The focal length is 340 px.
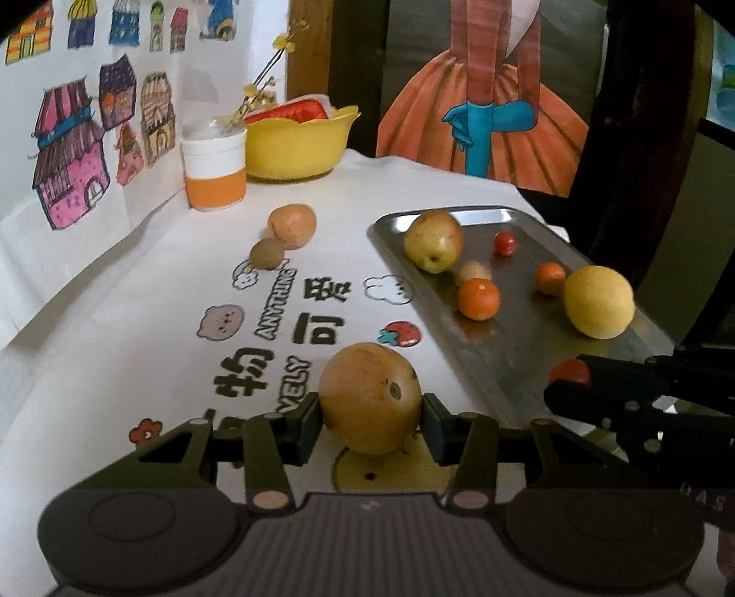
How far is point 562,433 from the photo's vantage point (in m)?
0.083

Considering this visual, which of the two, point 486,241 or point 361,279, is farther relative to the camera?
point 486,241

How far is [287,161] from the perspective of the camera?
1.371 feet

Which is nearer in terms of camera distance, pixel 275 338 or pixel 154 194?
pixel 275 338

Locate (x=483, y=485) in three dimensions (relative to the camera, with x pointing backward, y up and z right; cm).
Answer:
(-6.3, -3.5, 2.4)

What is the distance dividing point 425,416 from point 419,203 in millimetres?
354

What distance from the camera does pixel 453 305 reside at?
259mm

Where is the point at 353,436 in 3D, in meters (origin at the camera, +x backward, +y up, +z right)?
(-0.134, -0.049, -0.007)

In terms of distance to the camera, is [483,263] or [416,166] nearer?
[483,263]

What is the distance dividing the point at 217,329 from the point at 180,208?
23.8 centimetres

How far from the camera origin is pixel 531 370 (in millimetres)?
213

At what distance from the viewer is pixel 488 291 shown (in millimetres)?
239

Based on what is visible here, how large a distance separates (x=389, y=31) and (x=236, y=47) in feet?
1.319

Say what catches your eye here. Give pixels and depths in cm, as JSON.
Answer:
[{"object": "metal tray", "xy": [506, 363], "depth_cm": 21.7}, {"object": "big tan pear", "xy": [370, 397], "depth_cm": 13.3}]

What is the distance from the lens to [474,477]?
67 millimetres

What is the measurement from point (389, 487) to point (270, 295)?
169 mm

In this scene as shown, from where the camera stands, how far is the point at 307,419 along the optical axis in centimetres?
11.8

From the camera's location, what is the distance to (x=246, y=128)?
35.3cm
